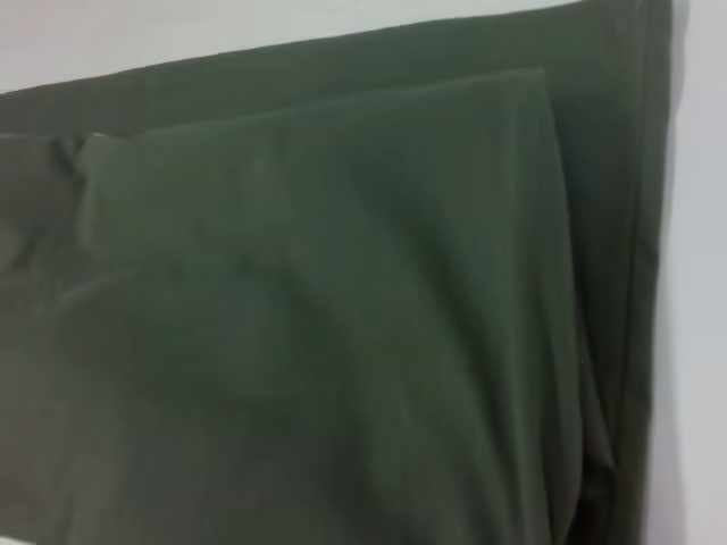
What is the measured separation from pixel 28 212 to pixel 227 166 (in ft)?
0.417

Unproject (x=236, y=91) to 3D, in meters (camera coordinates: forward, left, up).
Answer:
(0.374, 0.072, 0.099)

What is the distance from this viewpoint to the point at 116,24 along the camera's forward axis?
1.491 ft

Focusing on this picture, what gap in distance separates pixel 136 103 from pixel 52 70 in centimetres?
9.5

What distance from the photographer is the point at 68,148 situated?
40.8 cm

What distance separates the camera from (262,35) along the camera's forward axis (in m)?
0.388

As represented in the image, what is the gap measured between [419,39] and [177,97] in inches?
5.63

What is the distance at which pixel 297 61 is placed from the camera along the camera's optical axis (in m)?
0.366

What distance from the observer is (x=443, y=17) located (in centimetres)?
34.1

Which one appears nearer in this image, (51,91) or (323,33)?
(323,33)

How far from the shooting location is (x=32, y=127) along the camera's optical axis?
43.0 cm

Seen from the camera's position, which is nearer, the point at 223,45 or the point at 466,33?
the point at 466,33

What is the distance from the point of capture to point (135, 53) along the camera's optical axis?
428 mm

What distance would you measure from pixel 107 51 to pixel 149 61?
4.3 centimetres

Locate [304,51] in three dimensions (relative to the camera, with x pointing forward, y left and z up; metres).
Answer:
(0.368, 0.035, 0.119)

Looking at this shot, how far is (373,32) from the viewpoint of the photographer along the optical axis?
354 mm
